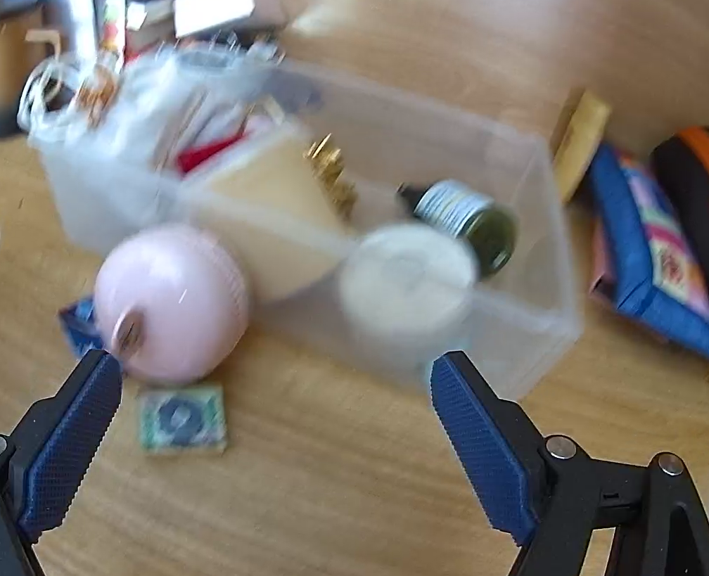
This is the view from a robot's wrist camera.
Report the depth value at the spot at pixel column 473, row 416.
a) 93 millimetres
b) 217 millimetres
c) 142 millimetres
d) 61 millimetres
a
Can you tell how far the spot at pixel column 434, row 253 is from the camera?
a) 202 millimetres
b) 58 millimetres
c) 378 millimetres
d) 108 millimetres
a
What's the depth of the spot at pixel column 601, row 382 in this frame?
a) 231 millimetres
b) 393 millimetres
a
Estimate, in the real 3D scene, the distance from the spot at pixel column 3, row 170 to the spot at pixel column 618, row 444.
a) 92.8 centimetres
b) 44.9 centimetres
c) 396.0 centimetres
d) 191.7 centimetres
b
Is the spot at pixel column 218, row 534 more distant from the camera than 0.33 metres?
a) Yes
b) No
b
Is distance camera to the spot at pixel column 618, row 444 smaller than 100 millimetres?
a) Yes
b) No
b
